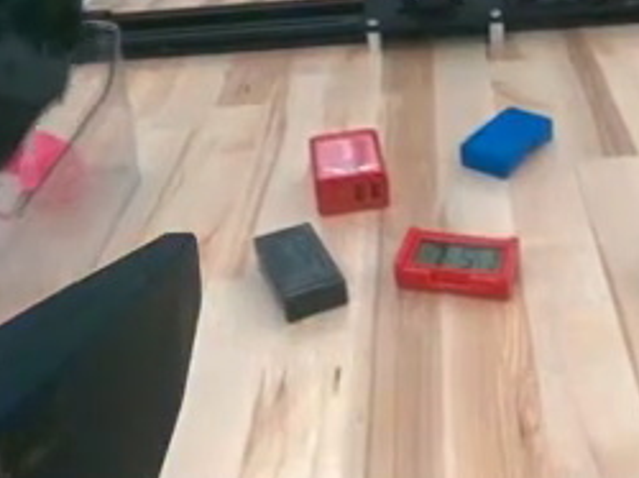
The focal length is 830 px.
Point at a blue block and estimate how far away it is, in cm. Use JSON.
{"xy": [512, 136], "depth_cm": 55.6}
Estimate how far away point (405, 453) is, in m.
0.361
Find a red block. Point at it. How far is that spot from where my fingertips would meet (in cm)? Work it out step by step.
Where the fingertips would meet: at (445, 267), depth ~ 11.0 cm
Red block: at (348, 164), depth ~ 52.4 cm
Ahead = object depth - fingertip depth = 52.4 - 11.0 = 41.4 cm
Right of the fingertips ~ -2.2 cm
Down from the fingertips ~ 0.7 cm
Straight-line distance = sqrt(ahead**2 + right**2 + down**2) = sqrt(41.4**2 + (-2.2)**2 + 0.7**2) = 41.5 cm
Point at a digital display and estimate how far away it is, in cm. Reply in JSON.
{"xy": [433, 254], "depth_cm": 45.7}
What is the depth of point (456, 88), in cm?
66.0
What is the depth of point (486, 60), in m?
0.703
